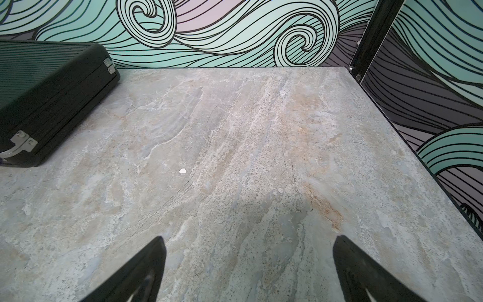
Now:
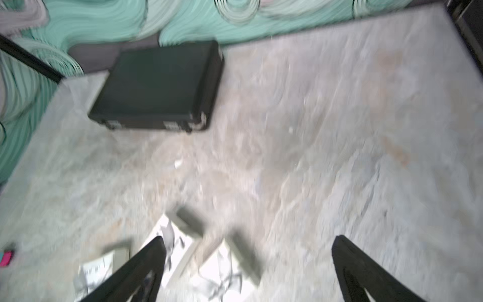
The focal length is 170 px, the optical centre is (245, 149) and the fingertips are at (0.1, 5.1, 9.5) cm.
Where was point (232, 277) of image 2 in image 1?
out of view
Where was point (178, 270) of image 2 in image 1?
out of view
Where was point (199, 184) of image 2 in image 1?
out of view
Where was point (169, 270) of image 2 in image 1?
out of view
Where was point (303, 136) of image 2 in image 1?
[198, 182]
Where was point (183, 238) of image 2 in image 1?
out of view
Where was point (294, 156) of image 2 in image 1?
[177, 215]
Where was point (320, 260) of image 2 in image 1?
out of view
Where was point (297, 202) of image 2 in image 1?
out of view
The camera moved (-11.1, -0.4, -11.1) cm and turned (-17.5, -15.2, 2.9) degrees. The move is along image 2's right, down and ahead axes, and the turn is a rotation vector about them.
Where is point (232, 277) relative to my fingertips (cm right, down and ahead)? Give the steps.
In image 1: out of view, so can't triangulate
Estimated depth ≈ 24.1 cm
Right of the camera ≈ -1.8 cm
Down from the camera ≈ 17.0 cm
From the fingertips = (right, down, depth) − fingertips = (-1.8, 17.0, 24.1) − (0.1, 5.1, 9.5) = (-1.9, 11.9, 14.6) cm
Between the fingers? no
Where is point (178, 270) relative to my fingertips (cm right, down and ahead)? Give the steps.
In image 1: out of view, so can't triangulate
Estimated depth ≈ 26.9 cm
Right of the camera ≈ -10.7 cm
Down from the camera ≈ 17.9 cm
From the fingertips = (right, down, depth) − fingertips = (-10.7, 17.9, 26.9) − (0.1, 5.1, 9.5) = (-10.8, 12.8, 17.4) cm
Between the fingers? no
